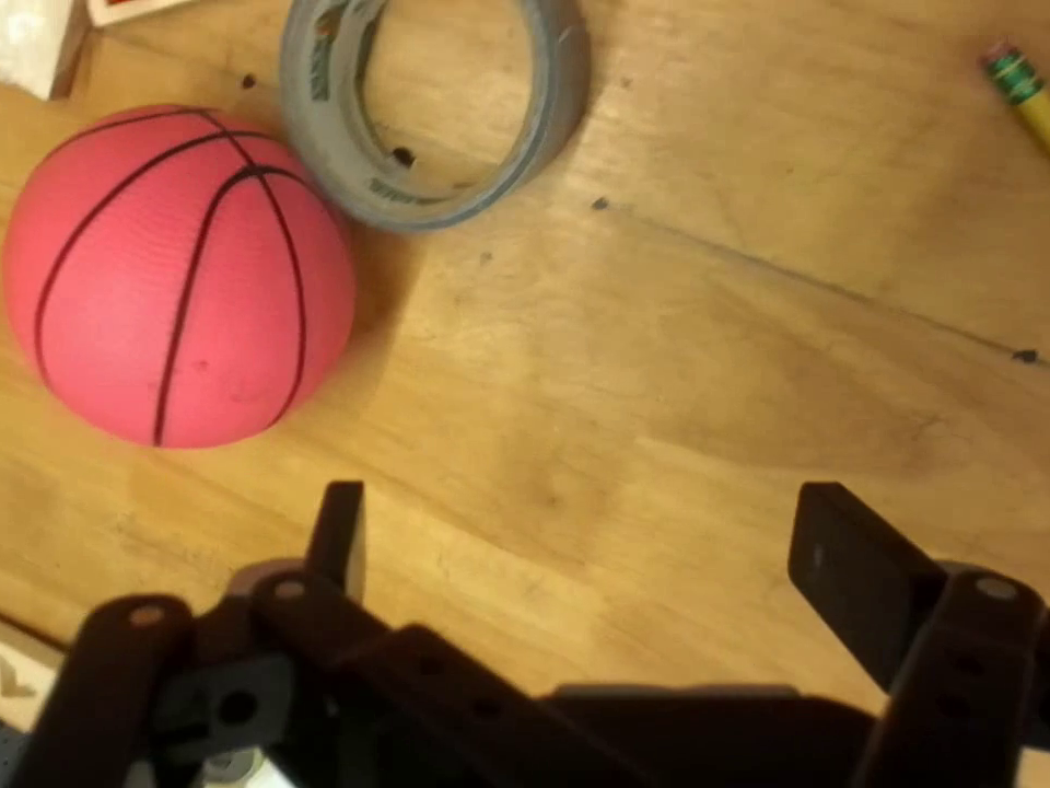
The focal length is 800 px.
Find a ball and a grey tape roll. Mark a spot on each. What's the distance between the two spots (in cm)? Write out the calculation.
Ball: at (182, 275), depth ≈ 24.3 cm
Grey tape roll: at (327, 39), depth ≈ 26.5 cm
Offset across the image ≈ 9.1 cm
Depth offset = 26.5 - 24.3 = 2.2 cm
Distance = √(offset across the image² + depth offset²) = √(9.1² + 2.2²) = 9.4 cm
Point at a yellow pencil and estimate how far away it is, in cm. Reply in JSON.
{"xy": [1008, 67], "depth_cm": 22.4}
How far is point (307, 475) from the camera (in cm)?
38.1
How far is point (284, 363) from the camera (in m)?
0.268
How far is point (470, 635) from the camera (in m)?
0.382
